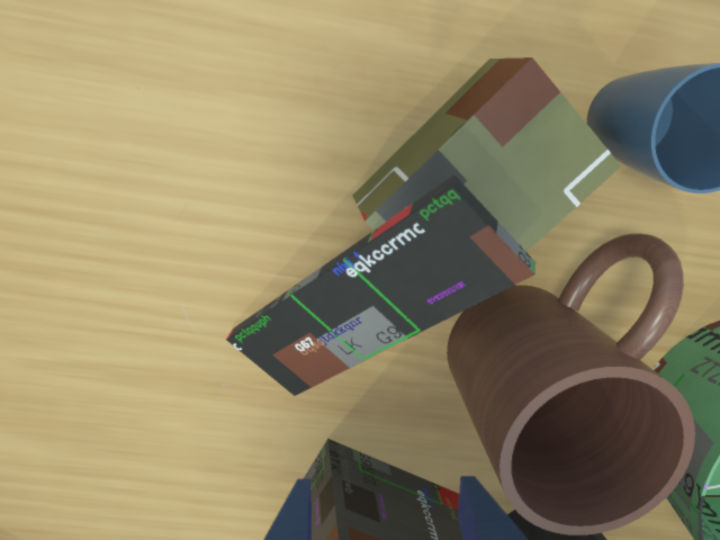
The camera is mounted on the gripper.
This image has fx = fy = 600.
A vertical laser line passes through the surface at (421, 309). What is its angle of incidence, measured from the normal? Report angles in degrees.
around 29°

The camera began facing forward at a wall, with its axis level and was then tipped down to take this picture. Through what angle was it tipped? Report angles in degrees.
around 70°

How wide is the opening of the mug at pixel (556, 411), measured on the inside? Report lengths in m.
around 0.064 m

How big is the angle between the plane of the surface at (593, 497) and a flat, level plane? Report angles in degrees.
around 88°

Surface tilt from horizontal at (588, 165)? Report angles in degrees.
around 0°

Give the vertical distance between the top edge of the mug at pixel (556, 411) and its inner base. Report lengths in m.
around 0.082 m

